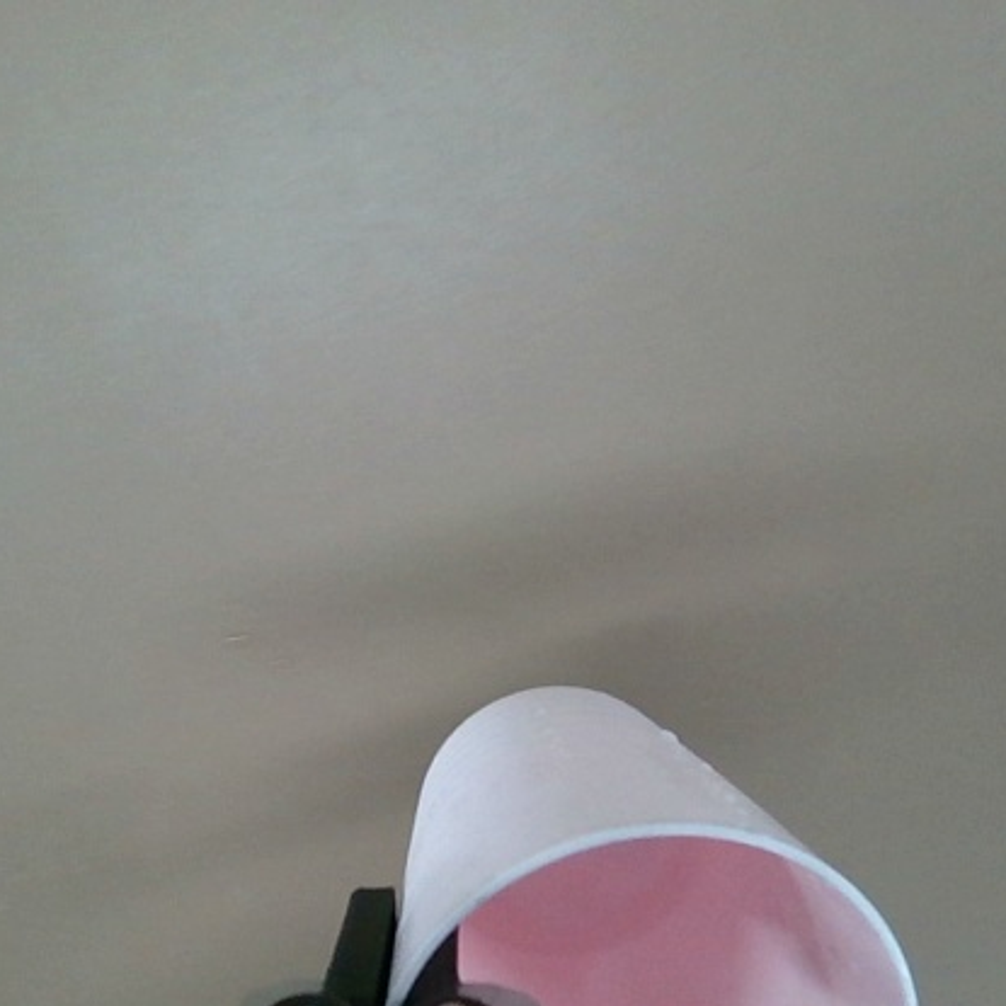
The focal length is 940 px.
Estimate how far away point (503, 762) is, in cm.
16.7
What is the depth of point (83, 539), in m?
0.350
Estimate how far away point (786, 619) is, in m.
0.359
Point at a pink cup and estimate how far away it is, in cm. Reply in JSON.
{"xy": [612, 883], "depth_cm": 20.9}
